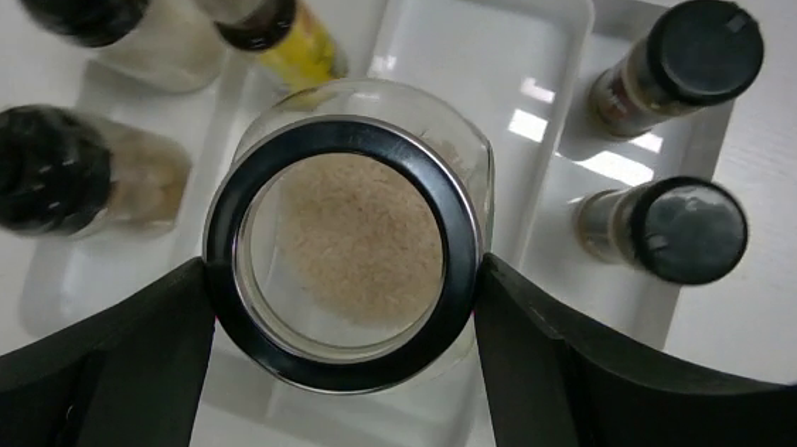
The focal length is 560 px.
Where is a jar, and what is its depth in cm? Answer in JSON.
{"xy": [348, 227], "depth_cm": 21.1}
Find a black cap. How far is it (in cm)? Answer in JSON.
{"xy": [707, 45], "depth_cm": 20.4}
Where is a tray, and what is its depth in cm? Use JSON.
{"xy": [508, 41], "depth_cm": 31.6}
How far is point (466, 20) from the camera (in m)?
0.320
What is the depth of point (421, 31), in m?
0.323
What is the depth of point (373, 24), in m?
0.328
